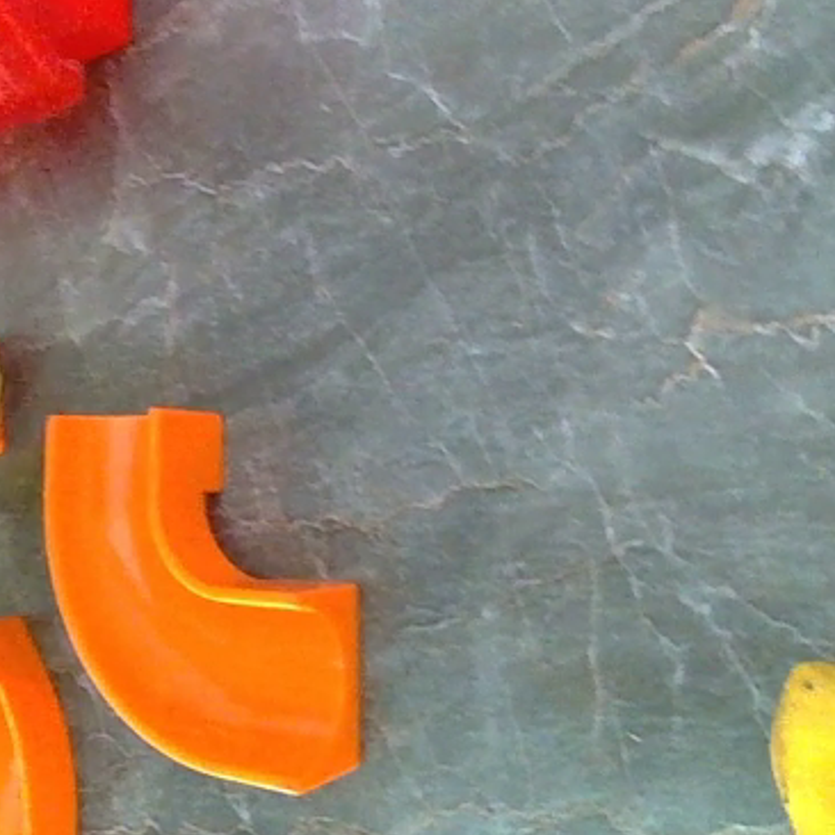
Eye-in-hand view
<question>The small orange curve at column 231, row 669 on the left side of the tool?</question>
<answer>yep</answer>
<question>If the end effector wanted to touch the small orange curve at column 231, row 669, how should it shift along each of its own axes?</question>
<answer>0.7 inches left; 1.8 inches down; 2.0 inches forward</answer>
